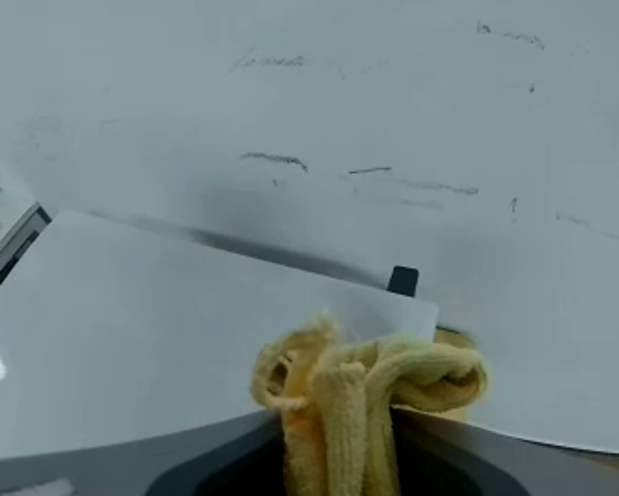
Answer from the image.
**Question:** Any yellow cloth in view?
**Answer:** Yes

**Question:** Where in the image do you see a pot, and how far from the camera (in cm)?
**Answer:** Not in the image

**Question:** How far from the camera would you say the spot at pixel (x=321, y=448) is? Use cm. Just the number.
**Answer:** 7.7

